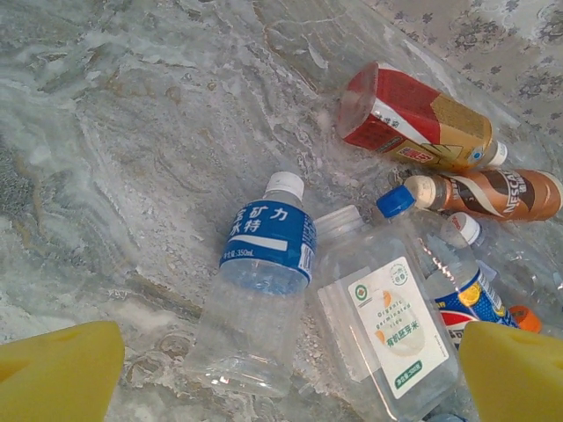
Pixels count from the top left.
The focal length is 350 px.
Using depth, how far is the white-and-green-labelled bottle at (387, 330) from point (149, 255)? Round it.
18 cm
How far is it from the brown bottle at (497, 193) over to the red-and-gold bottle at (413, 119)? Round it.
12 cm
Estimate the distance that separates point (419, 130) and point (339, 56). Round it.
13 cm
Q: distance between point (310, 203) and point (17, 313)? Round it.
23 cm
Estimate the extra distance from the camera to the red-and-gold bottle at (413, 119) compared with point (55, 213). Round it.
6 cm
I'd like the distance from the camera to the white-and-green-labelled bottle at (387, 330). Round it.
25 cm
